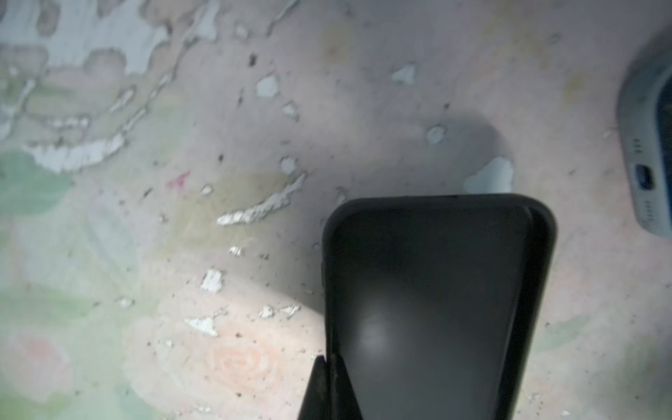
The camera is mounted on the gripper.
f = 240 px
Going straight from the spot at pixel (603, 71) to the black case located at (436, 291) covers 9.7 centimetres.
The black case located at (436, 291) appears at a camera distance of 11.3 centimetres.
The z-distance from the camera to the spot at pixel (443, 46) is 8.0 centimetres.
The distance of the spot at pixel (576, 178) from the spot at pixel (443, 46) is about 7.6 centimetres.
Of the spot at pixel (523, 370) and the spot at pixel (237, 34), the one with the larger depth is the spot at pixel (523, 370).
